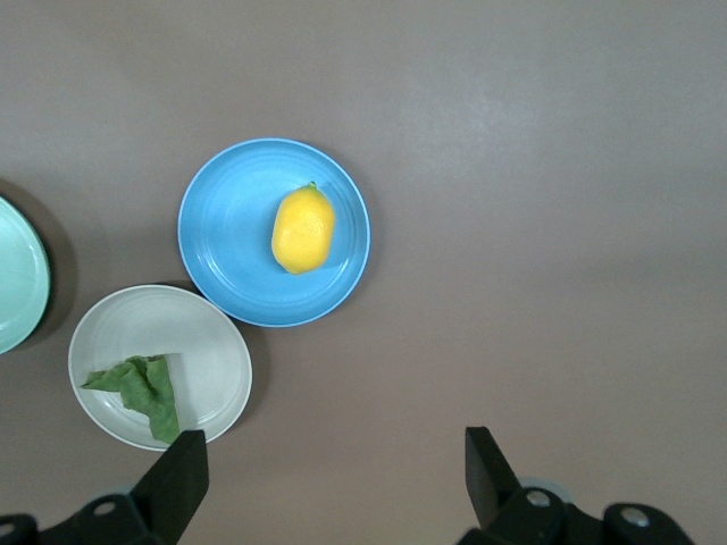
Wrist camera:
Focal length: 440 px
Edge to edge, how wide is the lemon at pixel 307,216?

about 0.055 m

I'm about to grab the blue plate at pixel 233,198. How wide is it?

about 0.198 m

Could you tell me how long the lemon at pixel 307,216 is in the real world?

about 0.095 m

